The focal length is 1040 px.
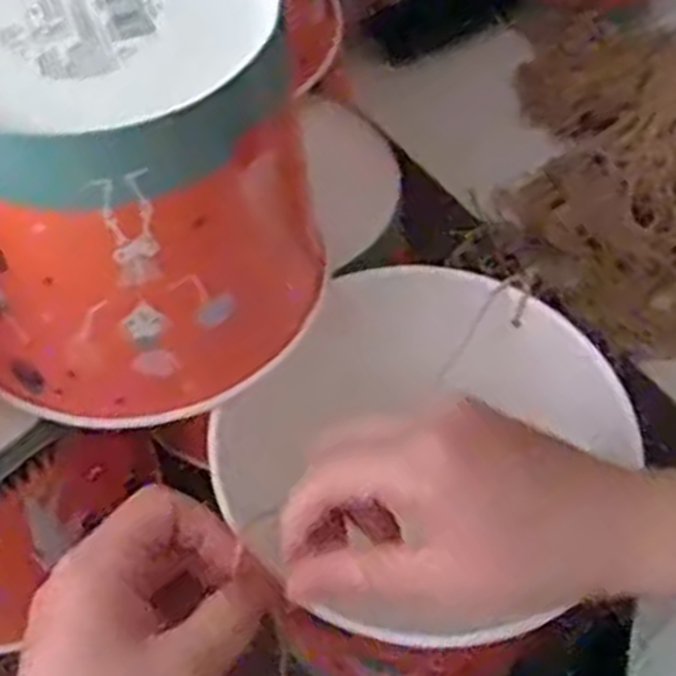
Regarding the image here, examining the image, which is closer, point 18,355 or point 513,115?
point 18,355

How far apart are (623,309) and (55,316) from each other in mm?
363

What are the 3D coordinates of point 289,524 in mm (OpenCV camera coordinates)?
(-16, 60, 331)

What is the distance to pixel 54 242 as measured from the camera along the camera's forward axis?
0.33 metres

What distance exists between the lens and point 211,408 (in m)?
0.41

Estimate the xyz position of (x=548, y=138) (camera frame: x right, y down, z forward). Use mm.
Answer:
(142, -135, 716)

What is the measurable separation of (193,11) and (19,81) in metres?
0.06

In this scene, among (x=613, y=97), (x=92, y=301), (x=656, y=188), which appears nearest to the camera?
(x=92, y=301)

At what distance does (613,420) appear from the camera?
421 millimetres

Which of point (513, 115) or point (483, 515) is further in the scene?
point (513, 115)

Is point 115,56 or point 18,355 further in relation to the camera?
point 18,355

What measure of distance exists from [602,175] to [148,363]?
36.1 cm

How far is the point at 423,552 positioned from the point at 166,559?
8.2 cm

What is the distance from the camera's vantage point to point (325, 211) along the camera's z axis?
0.51 meters

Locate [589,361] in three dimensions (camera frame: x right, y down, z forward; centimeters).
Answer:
(10.2, 1.0, 43.0)

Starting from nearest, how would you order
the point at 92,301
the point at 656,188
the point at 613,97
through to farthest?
the point at 92,301
the point at 656,188
the point at 613,97

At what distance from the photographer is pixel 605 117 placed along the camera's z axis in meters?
0.70

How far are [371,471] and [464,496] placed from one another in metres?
0.03

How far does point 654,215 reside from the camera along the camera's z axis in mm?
623

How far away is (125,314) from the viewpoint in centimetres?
36.2

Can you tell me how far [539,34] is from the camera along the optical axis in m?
0.75

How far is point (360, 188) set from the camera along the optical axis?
500 mm
